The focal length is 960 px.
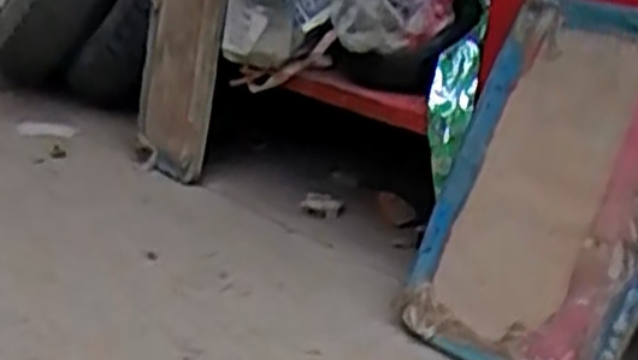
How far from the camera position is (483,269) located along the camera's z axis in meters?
1.161

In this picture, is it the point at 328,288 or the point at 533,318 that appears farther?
the point at 328,288

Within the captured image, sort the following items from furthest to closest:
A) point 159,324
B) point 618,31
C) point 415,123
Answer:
point 415,123
point 159,324
point 618,31

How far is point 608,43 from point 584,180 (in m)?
0.153

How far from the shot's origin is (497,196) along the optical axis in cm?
115.5

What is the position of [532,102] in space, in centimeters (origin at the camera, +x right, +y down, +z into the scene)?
(25.0, -9.0, 113.3)

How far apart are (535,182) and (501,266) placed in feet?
0.356

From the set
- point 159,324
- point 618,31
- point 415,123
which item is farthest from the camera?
point 415,123

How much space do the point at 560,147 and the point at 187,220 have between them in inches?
25.73

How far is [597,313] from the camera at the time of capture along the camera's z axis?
1.070 meters

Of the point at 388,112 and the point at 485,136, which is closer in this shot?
the point at 485,136

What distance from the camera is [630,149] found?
1064 mm

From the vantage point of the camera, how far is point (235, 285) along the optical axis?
1.295 m

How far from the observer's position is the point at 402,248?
139.0cm

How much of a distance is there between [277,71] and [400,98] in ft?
0.695

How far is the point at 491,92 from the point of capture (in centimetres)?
118.6

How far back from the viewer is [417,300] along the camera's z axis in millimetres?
1192

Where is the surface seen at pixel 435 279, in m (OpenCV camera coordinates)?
(0.144, 0.124, 1.190)

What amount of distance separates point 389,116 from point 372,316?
12.68 inches

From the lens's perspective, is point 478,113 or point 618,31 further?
point 478,113

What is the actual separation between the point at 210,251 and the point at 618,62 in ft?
2.101

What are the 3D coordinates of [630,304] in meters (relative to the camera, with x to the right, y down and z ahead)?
(0.337, 0.134, 1.042)

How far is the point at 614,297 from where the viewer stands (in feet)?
3.444
